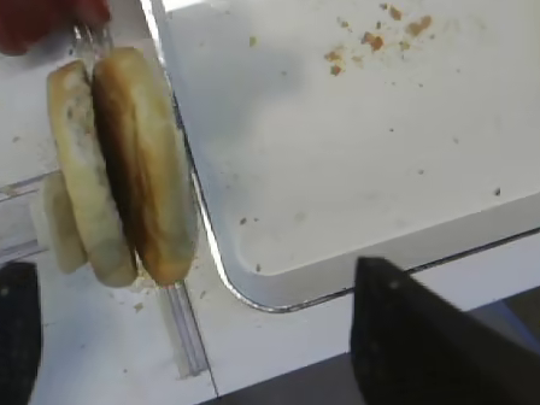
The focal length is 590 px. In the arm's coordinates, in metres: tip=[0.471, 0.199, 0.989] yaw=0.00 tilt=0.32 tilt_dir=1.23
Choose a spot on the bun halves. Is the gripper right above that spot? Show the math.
Bun halves: pixel (127, 181)
Going straight down, the gripper lands at: (171, 235)
Offset right in the image ≈ -0.013 m
Offset up in the image ≈ 0.015 m
Image right, in the arm's axes = (cos(yaw), sin(yaw)) = (cos(0.00), sin(0.00)) = (1.000, 0.000)
Image up, in the arm's axes = (-sin(yaw), cos(yaw)) = (0.000, 1.000)
Move = offset right × image right + offset up × image up = -0.013 × (1.000, 0.000) + 0.015 × (0.000, 1.000) = (-0.013, 0.015) m
Goal = tip + move = (0.471, 0.199) + (-0.013, 0.015) = (0.458, 0.214) m
Length of the move = √((-0.013)² + 0.015²) = 0.01985 m
Lined up (within 0.02 m)? 0.01985 < 0.02, so yes
